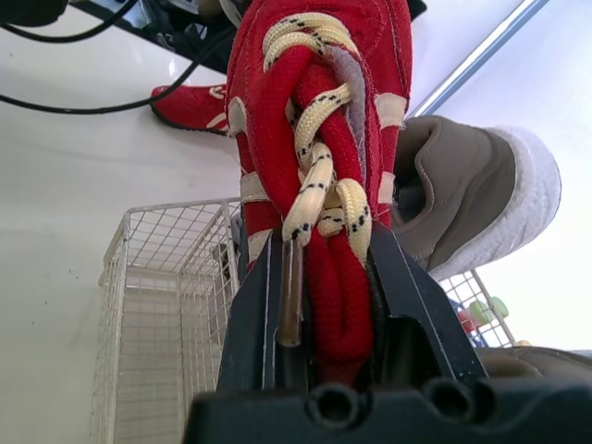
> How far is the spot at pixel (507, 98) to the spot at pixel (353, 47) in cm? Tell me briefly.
About 104.7 cm apart.
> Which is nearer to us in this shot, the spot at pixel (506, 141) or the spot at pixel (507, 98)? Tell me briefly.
Looks like the spot at pixel (506, 141).
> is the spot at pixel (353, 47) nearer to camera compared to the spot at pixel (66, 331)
yes
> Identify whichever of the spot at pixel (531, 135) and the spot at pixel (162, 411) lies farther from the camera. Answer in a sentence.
The spot at pixel (162, 411) is farther.
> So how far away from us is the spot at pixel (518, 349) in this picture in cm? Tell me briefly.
About 16.5 cm from the camera.
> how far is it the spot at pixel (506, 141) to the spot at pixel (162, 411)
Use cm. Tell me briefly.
Roughly 33.6 cm.
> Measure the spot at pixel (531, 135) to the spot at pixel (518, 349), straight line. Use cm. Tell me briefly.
Looks like 15.0 cm.
